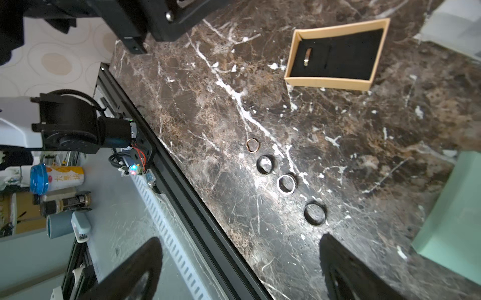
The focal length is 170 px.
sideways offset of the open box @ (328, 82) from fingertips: right by 0.084 m
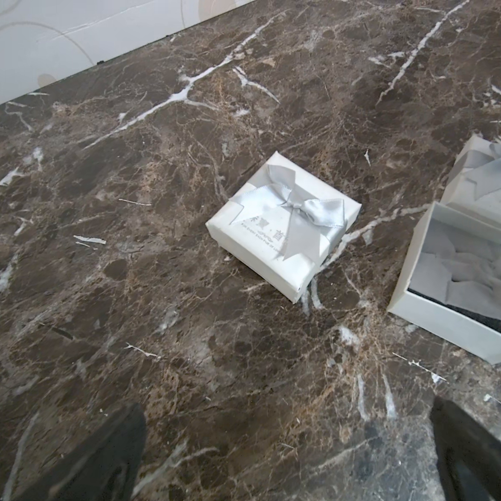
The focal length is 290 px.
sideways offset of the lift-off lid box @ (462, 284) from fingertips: right by 0.100 m
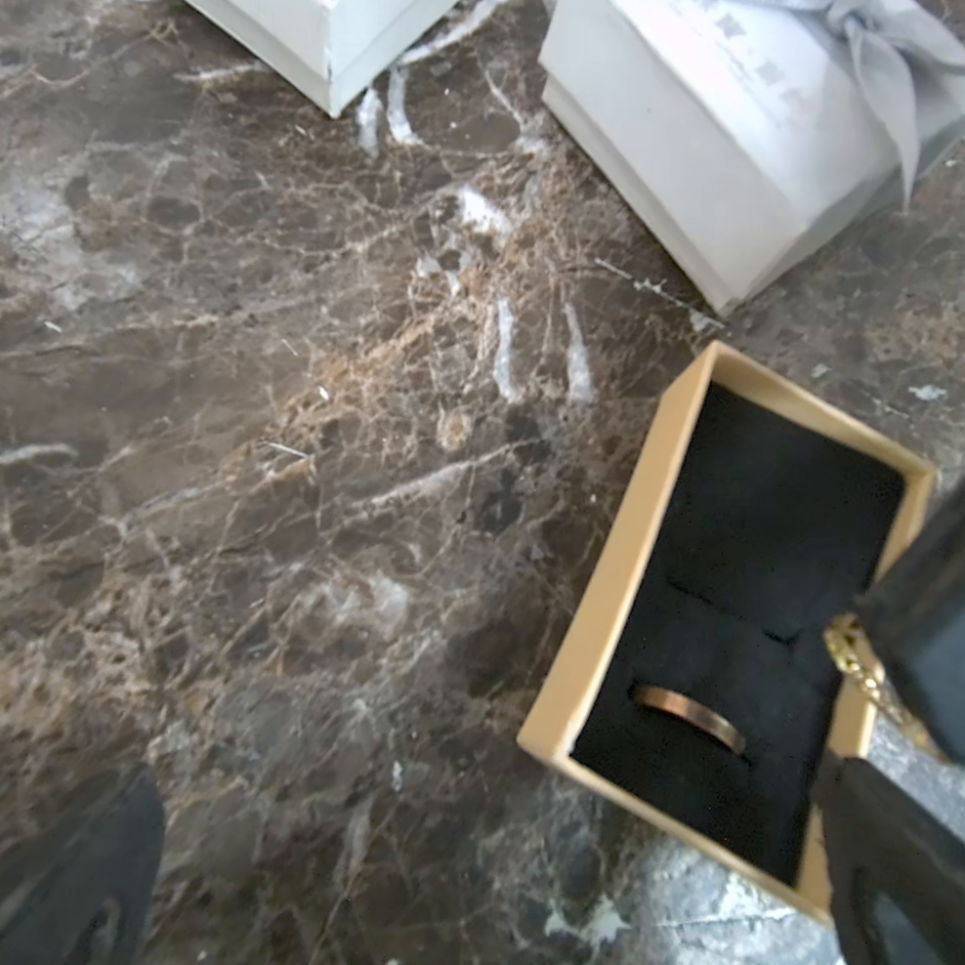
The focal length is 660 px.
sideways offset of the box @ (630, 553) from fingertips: right by 0.025 m
